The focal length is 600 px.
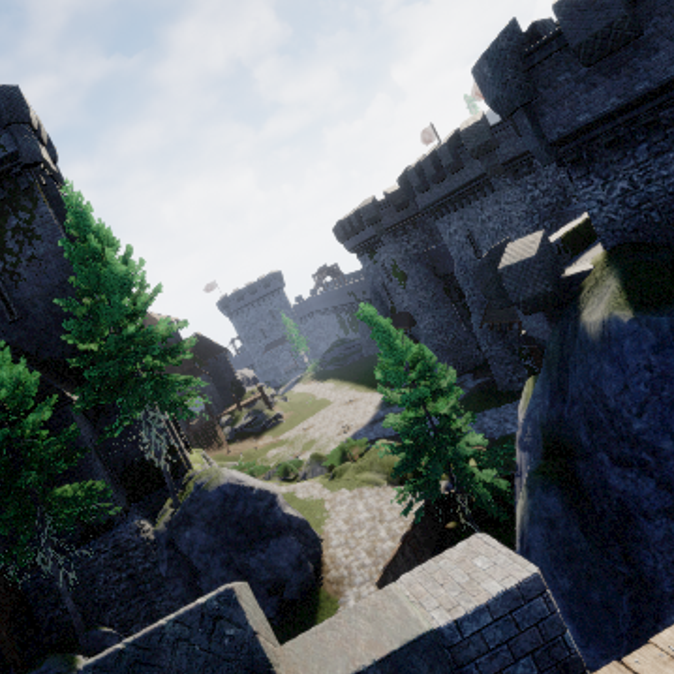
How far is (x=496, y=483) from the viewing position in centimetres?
2425

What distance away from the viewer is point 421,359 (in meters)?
25.8

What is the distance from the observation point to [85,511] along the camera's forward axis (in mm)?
20011

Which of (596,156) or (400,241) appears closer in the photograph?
(596,156)

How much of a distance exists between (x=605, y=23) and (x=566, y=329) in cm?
808

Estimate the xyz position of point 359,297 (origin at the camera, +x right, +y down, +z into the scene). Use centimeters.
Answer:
(241, -516, 7976)

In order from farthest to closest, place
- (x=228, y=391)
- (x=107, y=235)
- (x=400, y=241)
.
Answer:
(x=228, y=391)
(x=400, y=241)
(x=107, y=235)

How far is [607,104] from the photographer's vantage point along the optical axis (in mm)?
16883

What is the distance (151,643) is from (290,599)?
2200 cm

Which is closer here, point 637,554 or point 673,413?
point 673,413

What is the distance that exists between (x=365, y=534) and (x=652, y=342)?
655 inches

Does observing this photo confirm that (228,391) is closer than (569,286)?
No

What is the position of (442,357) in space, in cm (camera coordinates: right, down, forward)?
(889, 182, 5541)

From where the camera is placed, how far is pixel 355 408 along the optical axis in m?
58.3

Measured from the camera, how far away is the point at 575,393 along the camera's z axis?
1842 cm

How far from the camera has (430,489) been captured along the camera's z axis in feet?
81.8

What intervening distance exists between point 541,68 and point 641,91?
2.58 metres

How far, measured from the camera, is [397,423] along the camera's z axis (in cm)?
2608

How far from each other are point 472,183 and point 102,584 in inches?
1170

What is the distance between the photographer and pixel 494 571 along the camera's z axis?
5.45 meters

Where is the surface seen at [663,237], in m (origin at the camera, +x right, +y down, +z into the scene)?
(8.69, -2.72, 17.87)

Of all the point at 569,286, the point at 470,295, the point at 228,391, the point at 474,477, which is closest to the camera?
the point at 569,286

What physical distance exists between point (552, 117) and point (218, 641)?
17.0 meters
